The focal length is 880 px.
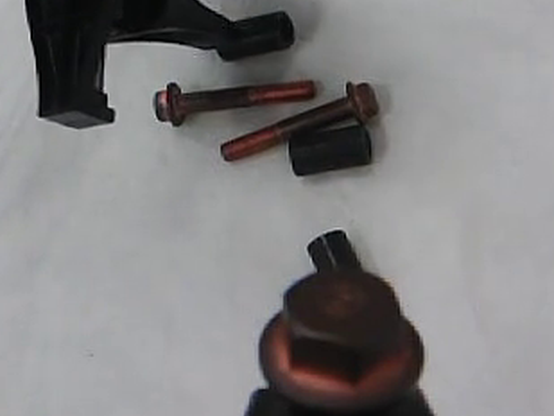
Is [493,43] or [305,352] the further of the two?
[493,43]

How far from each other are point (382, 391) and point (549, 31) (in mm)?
303

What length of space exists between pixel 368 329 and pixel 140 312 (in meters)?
0.31

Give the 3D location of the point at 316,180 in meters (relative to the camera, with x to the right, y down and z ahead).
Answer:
(0.017, -0.012, 0.382)

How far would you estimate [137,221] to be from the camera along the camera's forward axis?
0.40m

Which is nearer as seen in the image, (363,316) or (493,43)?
(363,316)

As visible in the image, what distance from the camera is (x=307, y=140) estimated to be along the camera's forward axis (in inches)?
14.76

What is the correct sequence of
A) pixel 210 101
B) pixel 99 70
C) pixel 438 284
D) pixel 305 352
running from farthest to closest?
pixel 210 101 → pixel 438 284 → pixel 99 70 → pixel 305 352

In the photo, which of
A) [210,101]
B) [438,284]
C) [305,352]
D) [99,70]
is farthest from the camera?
[210,101]

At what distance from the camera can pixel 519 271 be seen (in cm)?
34.7

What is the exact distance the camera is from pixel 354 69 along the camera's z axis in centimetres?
38.8

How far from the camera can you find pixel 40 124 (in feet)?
1.41

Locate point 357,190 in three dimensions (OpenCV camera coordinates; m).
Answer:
(0.034, -0.007, 0.375)

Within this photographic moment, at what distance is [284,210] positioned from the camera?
1.257 feet

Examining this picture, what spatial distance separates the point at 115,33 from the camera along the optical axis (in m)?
0.35

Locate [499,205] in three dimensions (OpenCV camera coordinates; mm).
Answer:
(90, -1, 355)

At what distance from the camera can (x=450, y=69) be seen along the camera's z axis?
1.227 ft

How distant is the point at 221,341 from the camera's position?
37.9cm

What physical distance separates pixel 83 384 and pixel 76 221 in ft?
0.24

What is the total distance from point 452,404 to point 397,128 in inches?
4.58

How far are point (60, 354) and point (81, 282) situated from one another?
0.03 metres

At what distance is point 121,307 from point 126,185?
0.06 metres

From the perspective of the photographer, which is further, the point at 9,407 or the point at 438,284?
the point at 9,407
